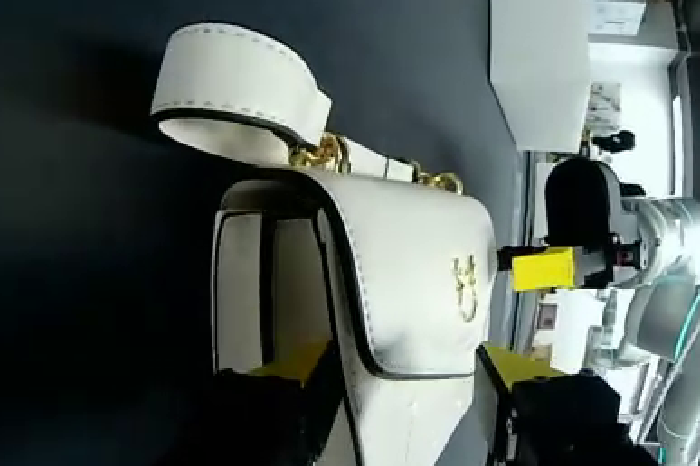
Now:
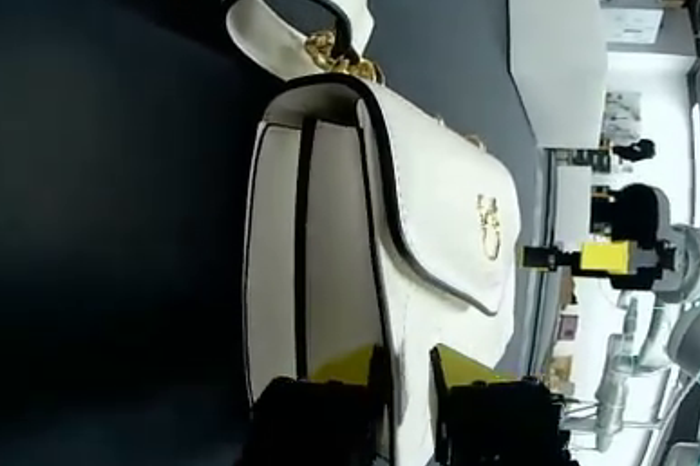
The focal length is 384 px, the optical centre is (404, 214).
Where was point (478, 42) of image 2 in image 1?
[457, 60]
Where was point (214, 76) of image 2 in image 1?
[179, 180]
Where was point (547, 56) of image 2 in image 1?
[528, 67]
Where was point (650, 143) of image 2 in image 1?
[630, 135]
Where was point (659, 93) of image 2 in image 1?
[640, 84]
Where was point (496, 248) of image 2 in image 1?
[473, 308]
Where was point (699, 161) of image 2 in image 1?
[678, 153]
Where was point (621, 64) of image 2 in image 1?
[602, 55]
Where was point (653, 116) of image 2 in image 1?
[634, 107]
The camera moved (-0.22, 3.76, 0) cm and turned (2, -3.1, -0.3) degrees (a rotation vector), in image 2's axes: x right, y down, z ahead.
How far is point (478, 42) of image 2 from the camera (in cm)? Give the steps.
Same point in image 1: (457, 60)
Lens distortion: too large to triangulate
Depth by eye ≈ 38.3 cm
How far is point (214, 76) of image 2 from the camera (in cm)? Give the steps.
Same point in image 1: (179, 180)
Lens distortion: too large to triangulate
Depth by eye ≈ 10.8 cm
